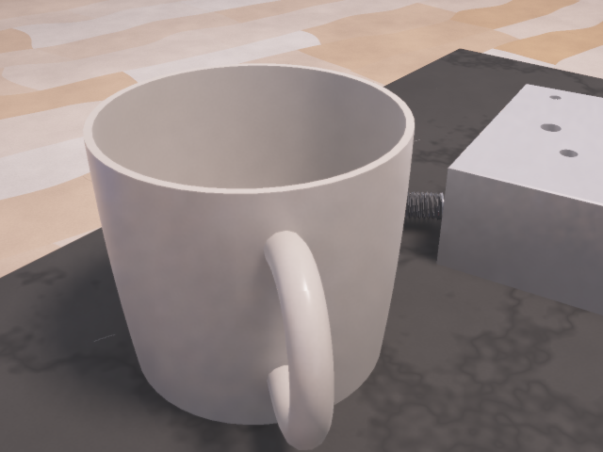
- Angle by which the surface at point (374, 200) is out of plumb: 0°
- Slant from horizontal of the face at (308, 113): 89°
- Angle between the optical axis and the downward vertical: 58°
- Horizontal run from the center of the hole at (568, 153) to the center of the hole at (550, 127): 1.0 inches
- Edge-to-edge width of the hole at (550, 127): 0.3 inches
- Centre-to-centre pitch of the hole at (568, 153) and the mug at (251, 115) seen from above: 5.0 inches
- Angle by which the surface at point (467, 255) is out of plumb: 0°
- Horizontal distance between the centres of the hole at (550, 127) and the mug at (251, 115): 5.5 inches
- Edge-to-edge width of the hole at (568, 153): 0.3 inches
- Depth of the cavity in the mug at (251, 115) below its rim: 3.0 inches
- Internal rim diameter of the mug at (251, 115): 3.4 inches
